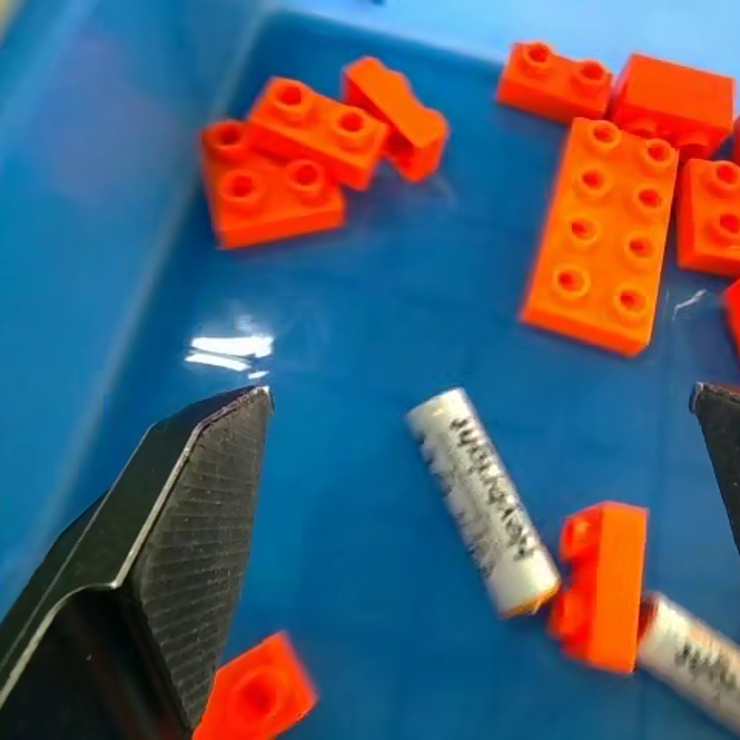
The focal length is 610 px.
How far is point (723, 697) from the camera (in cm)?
11.7
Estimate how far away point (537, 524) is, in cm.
13.5
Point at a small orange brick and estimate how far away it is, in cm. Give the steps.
Pixel: (600, 581)
Opposite edges: (590, 663), (603, 503)
Span in pixels = √((603 - 590)² + (663 - 503)²) = 161 px
True span ≈ 3.1 cm
Distance from the camera = focal length · true span / span in pixels = 610 · 3.1 / 161 = 11.7 cm
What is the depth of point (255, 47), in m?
0.175
